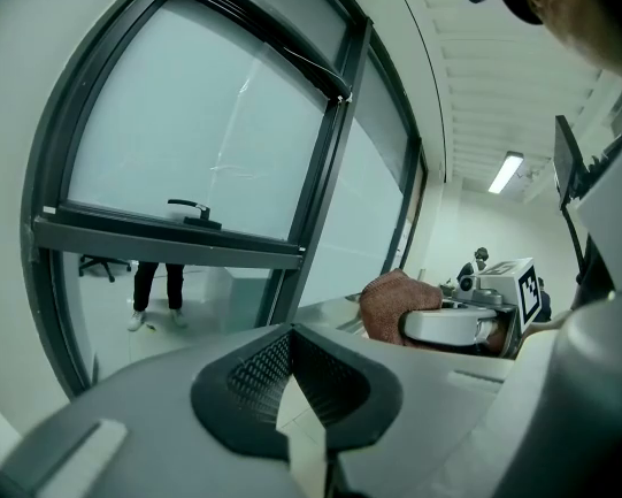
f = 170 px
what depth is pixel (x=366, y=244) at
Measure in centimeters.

147.7

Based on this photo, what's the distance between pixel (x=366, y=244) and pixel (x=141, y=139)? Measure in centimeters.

152.7

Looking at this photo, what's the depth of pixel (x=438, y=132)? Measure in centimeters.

171.2

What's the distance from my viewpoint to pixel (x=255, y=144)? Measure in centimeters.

54.3

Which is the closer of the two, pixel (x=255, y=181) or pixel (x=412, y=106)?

pixel (x=255, y=181)

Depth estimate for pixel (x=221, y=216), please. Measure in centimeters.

53.9

